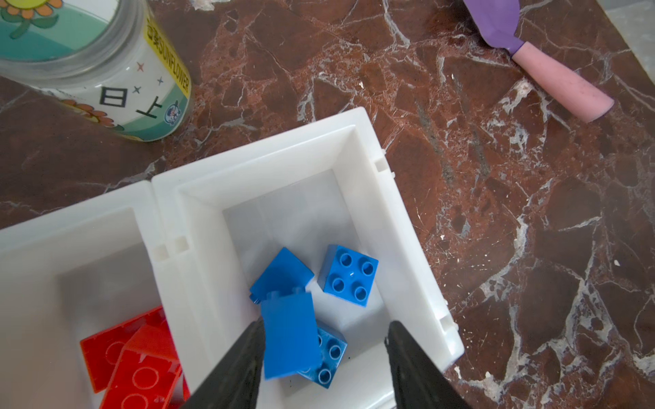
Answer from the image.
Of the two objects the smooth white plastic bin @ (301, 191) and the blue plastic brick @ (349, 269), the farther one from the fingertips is the smooth white plastic bin.
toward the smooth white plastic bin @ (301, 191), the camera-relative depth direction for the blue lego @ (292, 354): farther
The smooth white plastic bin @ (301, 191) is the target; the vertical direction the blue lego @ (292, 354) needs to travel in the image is up.
